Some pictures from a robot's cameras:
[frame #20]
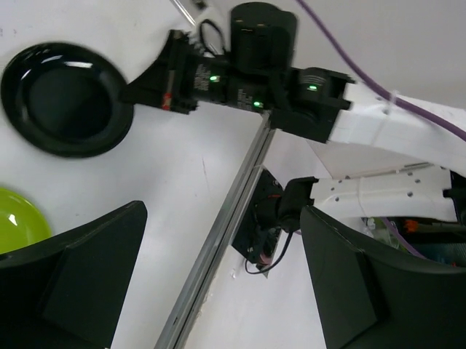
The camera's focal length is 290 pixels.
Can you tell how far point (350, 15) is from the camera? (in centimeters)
51.9

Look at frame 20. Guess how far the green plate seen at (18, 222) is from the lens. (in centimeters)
31.2

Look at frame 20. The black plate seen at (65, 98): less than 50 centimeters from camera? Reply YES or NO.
YES

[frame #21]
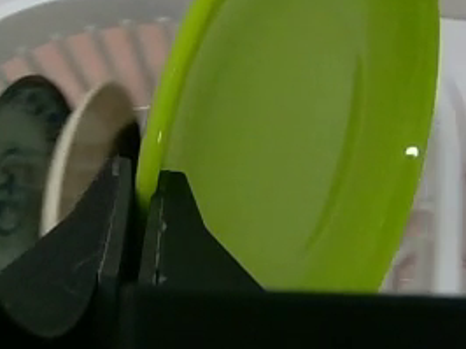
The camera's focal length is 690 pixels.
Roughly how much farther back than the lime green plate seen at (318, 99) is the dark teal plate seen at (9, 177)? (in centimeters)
21.2

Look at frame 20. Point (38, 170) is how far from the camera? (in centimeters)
34.2

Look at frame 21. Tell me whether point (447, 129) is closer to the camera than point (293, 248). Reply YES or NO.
NO

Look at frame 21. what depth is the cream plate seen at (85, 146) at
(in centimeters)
37.1

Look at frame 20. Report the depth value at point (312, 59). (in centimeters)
60.8

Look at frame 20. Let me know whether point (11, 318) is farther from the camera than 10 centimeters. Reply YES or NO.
NO

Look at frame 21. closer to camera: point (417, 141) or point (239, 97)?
point (239, 97)

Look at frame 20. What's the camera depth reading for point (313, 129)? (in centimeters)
32.7

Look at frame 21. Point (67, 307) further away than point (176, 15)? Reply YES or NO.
NO

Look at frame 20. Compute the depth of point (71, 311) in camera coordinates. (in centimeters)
8.5

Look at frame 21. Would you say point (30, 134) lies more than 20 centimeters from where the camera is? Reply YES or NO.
YES

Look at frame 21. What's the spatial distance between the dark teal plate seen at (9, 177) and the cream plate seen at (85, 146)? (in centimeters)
7.2

